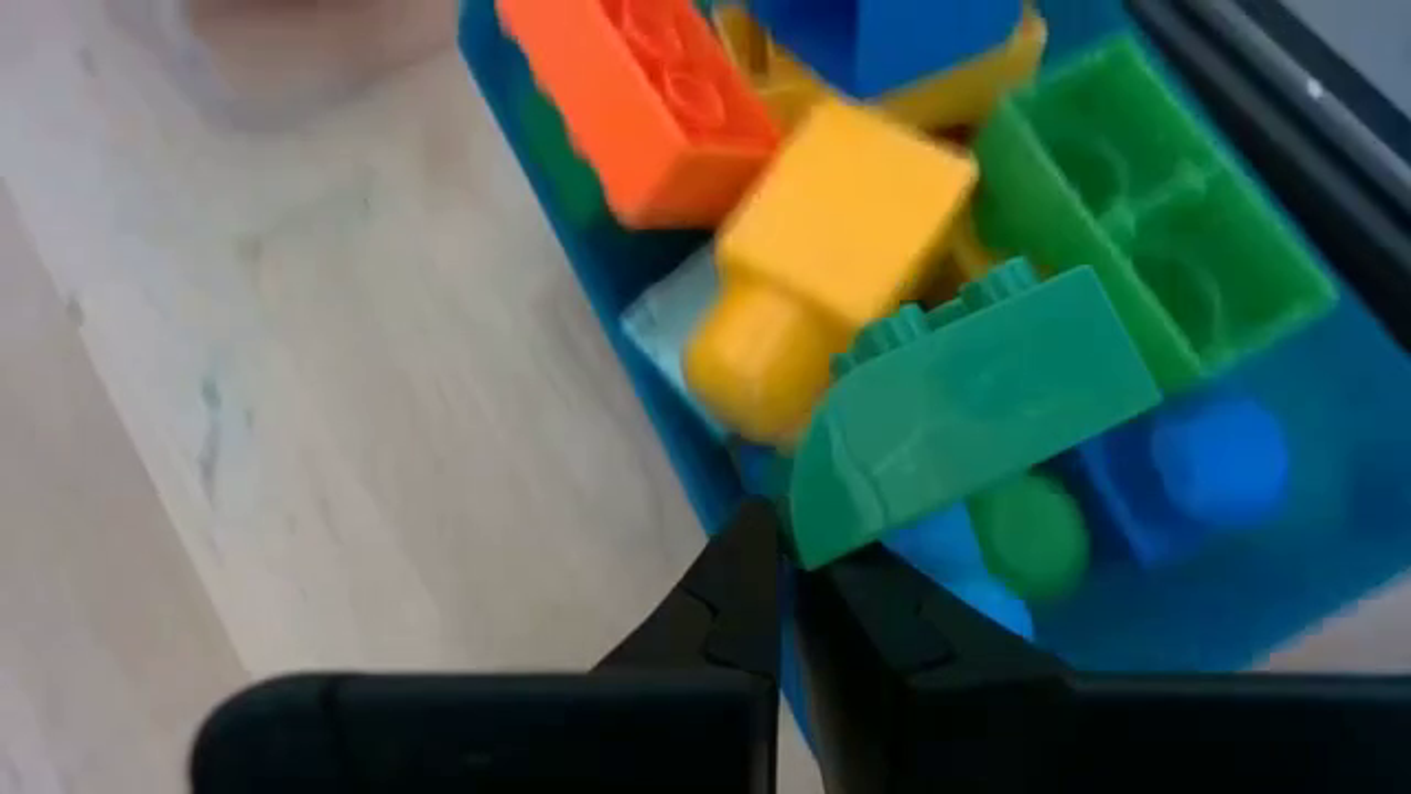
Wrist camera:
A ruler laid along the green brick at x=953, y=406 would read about 4.2 cm.
